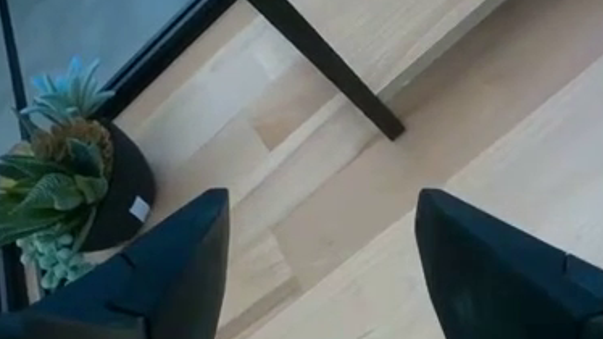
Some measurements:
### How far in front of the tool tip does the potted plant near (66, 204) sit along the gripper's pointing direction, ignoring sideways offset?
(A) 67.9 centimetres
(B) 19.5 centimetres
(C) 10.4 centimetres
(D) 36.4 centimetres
B

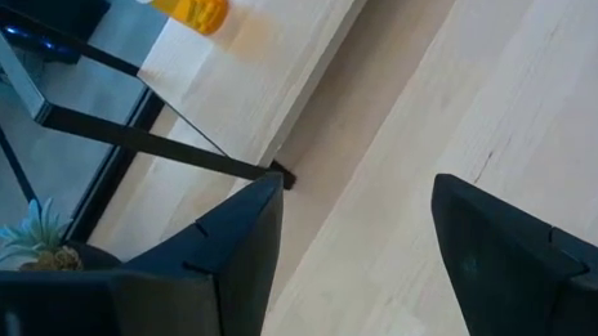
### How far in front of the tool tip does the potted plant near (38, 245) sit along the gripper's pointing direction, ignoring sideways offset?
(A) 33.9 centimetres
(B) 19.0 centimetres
B

